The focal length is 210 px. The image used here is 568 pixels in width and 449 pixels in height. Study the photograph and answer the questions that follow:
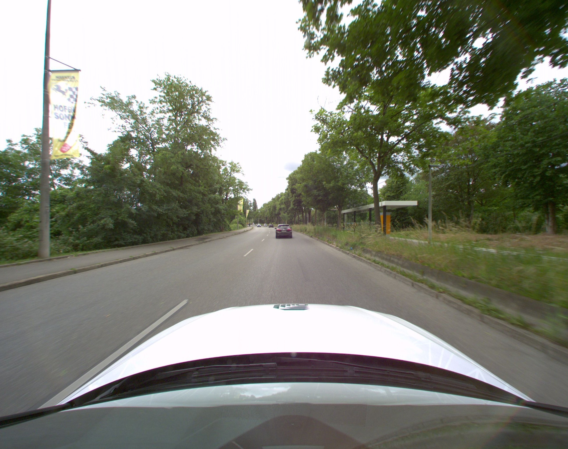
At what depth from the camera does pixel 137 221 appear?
1433 cm

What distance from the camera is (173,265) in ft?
26.9

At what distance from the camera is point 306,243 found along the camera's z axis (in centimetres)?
1586

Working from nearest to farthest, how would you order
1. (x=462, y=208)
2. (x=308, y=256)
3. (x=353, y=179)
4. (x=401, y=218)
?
(x=308, y=256), (x=353, y=179), (x=462, y=208), (x=401, y=218)

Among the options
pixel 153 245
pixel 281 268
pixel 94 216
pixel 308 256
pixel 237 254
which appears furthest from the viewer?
pixel 153 245

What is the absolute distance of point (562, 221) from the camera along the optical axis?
1750 centimetres

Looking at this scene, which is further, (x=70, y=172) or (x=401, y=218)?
(x=401, y=218)

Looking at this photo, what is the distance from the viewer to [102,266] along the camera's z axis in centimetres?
812

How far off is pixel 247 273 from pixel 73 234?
40.4 ft

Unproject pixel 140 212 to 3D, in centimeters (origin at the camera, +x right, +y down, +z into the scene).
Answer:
(-947, -68, 1363)

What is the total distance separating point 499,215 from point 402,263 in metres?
24.8

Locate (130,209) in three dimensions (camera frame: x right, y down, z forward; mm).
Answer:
(-9265, -805, 12483)

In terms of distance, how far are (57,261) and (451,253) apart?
1352cm

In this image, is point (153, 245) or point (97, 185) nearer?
point (97, 185)

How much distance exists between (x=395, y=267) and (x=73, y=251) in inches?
607

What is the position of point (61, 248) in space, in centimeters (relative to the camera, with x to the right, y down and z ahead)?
(-1164, 129, 1093)

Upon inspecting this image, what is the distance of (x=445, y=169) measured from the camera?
2386 cm

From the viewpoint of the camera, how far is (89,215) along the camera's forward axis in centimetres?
1241

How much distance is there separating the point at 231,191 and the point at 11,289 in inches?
1239

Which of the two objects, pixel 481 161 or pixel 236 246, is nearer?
pixel 236 246

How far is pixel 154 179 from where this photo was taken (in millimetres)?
15396

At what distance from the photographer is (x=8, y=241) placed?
28.3 ft

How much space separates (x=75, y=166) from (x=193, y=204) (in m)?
10.9
